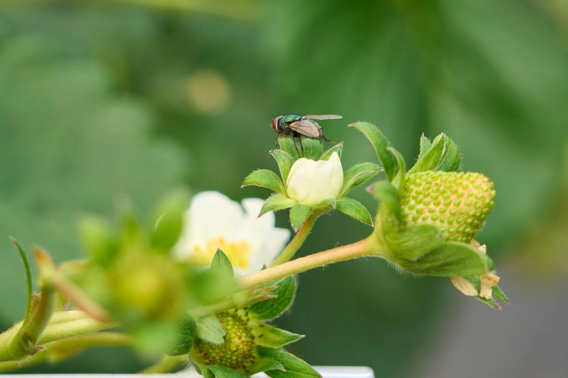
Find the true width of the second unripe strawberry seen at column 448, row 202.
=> 0.4 inches
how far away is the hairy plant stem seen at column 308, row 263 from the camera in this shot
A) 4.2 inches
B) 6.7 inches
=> A
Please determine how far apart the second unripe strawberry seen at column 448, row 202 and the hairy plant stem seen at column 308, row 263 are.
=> 0.8 inches
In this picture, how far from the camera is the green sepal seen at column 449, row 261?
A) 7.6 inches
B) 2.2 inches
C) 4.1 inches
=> C
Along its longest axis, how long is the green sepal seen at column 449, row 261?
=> 0.4 inches
